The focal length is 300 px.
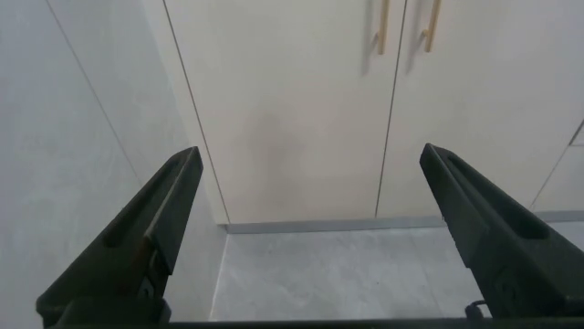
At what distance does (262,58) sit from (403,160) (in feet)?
1.29

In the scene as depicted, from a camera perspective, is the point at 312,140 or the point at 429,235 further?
the point at 429,235

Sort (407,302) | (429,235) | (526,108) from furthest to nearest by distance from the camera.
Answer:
(429,235) → (407,302) → (526,108)

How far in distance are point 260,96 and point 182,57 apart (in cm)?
15.9

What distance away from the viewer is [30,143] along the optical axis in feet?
0.91

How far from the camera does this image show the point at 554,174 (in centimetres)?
71.7

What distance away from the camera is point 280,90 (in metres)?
0.58

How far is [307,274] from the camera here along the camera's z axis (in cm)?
80.4

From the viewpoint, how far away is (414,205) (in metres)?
0.78

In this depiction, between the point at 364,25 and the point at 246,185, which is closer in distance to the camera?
the point at 364,25

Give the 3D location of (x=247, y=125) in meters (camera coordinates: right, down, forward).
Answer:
(-0.085, -0.094, 0.630)

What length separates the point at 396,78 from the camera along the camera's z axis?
22.27 inches

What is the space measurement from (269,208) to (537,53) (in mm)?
649

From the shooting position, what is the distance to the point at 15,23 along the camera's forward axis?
0.893 feet

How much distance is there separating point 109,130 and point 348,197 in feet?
1.81

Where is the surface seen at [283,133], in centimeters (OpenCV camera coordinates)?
(-1.0, -7.8, 64.2)

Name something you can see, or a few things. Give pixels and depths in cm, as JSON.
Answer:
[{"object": "double cabinet doors", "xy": [301, 100], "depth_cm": 59.6}]

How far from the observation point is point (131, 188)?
44.0 cm
